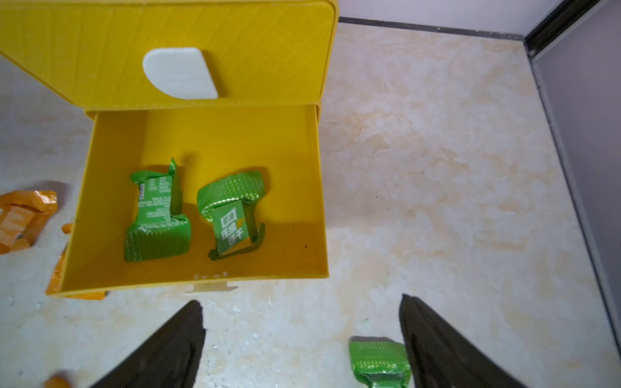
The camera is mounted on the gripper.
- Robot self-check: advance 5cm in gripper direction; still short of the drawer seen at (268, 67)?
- Yes
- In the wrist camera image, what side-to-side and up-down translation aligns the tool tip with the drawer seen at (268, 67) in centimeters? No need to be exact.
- Left: 2cm, up: 9cm
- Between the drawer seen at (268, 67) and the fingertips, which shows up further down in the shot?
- The fingertips
